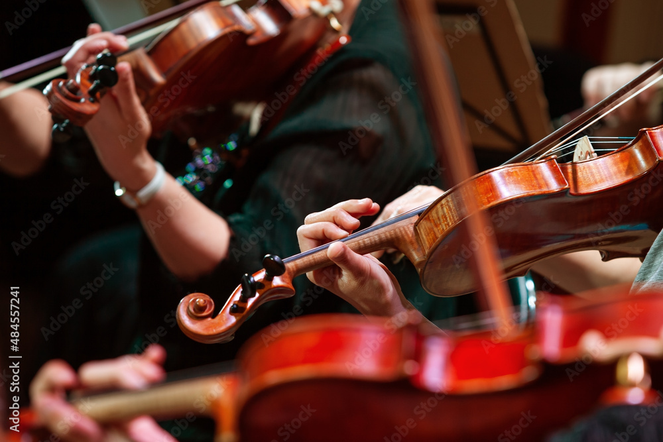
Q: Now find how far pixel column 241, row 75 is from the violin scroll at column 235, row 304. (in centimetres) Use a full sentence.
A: The vector from the violin scroll at column 235, row 304 to pixel column 241, row 75 has a length of 40.1 cm.
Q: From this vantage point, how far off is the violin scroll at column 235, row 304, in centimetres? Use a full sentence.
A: The camera sees the violin scroll at column 235, row 304 at a depth of 88.7 cm.
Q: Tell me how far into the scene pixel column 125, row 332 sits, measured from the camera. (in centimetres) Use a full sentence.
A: The camera sees pixel column 125, row 332 at a depth of 125.1 cm.
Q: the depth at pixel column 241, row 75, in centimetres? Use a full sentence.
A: The camera is separated from pixel column 241, row 75 by 120.2 cm.
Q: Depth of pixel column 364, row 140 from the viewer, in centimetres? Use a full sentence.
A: The distance between the lens and pixel column 364, row 140 is 112.5 cm.
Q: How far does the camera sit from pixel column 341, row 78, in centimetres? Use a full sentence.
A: From where the picture was taken, pixel column 341, row 78 is about 116.5 cm away.
